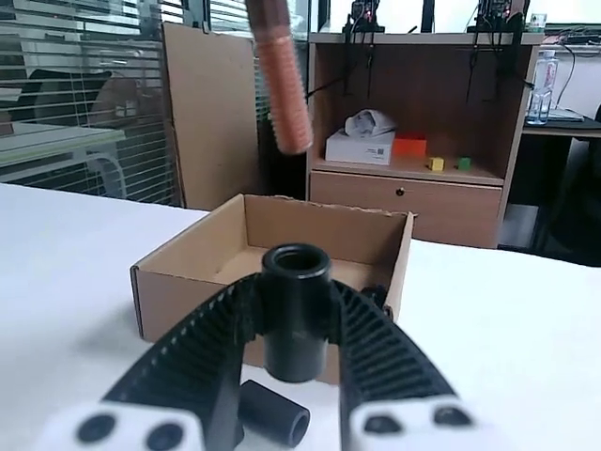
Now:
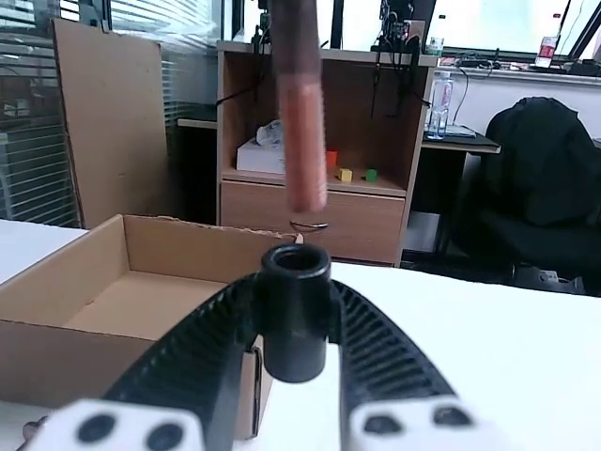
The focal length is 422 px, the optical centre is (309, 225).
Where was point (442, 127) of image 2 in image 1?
[544, 111]
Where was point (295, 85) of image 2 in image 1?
moved
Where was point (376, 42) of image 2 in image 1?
[473, 23]
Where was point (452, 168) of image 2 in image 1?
[556, 156]
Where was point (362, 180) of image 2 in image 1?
[455, 169]
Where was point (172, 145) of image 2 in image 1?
[262, 138]
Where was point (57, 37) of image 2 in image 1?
[166, 39]
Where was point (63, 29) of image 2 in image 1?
[171, 32]
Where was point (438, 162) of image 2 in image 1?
[541, 149]
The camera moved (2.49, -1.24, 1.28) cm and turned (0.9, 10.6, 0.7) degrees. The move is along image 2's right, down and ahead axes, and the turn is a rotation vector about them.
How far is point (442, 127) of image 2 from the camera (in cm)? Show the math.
Same point in image 1: (544, 111)
Lens distortion: small
With the camera's turn undone = (544, 111) rotated by (-0.9, -10.6, -0.7) degrees = (448, 125)
Shift in x = 448 - 442 = 6 px, too small to triangulate
Estimated depth: about 151.0 cm
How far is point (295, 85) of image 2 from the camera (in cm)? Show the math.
Same point in image 1: it moved, so can't triangulate
Estimated depth: about 9.1 cm
